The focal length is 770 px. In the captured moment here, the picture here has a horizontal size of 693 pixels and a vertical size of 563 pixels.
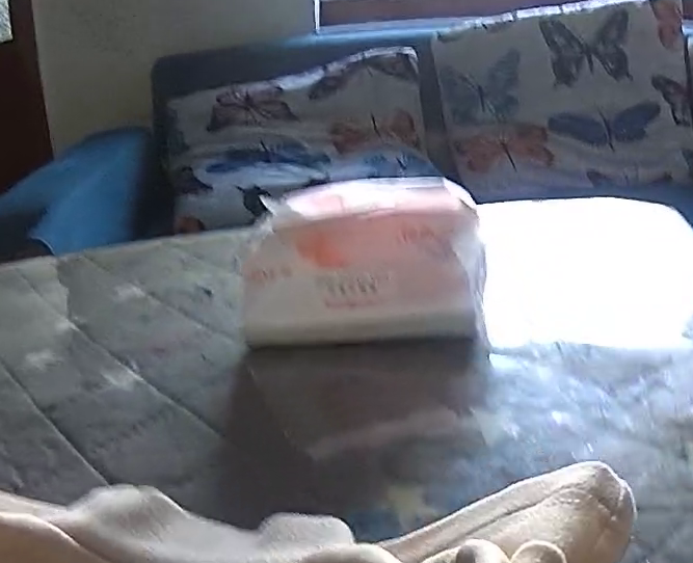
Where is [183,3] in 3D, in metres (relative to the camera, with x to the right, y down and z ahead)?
(-0.458, -0.746, 1.951)

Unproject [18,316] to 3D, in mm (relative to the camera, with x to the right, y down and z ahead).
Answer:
(-228, 15, 499)

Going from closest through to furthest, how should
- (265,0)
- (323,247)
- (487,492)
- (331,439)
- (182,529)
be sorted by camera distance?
(182,529)
(487,492)
(331,439)
(323,247)
(265,0)

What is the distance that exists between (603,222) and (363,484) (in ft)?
1.024

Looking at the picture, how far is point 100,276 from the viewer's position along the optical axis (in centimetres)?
54.1

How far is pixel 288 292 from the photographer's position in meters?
0.388

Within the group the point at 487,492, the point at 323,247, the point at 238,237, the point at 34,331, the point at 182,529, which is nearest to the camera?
the point at 182,529

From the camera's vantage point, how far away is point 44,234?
50.32 inches

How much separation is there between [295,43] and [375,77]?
0.246 meters

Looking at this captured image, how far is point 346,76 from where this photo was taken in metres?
1.778

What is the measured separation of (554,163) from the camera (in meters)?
1.718

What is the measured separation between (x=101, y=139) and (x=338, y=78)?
0.590 meters

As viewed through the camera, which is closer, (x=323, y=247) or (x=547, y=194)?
(x=323, y=247)

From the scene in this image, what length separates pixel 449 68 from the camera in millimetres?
1769

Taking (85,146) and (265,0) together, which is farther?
(265,0)

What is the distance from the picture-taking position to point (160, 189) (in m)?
1.817

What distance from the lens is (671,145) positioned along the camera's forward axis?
1.711m

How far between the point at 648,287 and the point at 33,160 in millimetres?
2099

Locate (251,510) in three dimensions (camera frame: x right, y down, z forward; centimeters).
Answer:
(-3.7, 8.3, 27.7)

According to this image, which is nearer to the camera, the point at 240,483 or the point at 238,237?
the point at 240,483

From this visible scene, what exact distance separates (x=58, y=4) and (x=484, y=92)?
119.6 centimetres

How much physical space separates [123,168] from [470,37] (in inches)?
32.96

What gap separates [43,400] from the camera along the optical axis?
384 mm
